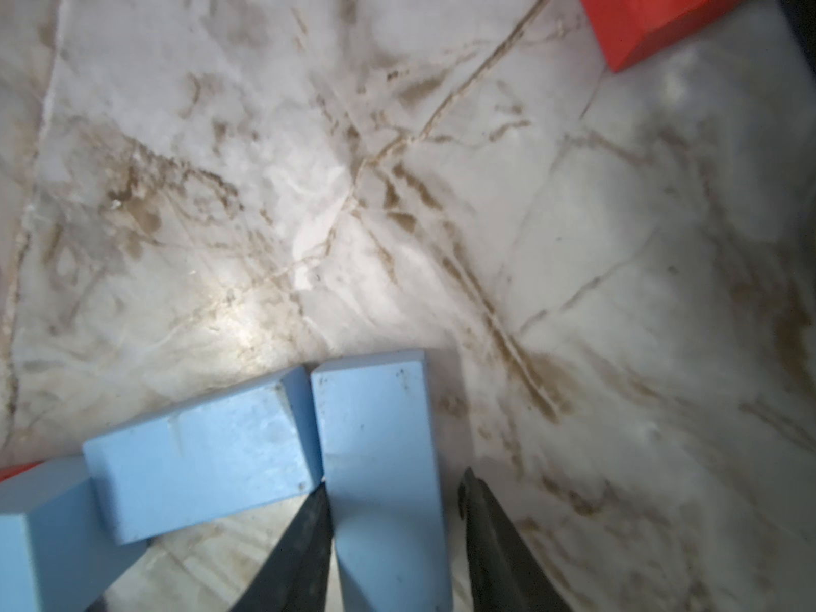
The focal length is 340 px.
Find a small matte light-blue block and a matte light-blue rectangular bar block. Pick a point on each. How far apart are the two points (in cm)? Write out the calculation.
Small matte light-blue block: at (21, 549), depth ≈ 7.9 cm
Matte light-blue rectangular bar block: at (371, 391), depth ≈ 8.3 cm
Difference across the image ≈ 8.6 cm
Depth difference = 8.3 - 7.9 = 0.4 cm
Straight-line distance = √(difference across the image² + depth difference²) = √(8.6² + 0.4²) = 8.6 cm
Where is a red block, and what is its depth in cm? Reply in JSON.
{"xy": [636, 26], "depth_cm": 7.4}
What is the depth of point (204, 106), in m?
0.099
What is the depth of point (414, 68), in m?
0.093
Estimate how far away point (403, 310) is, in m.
0.096
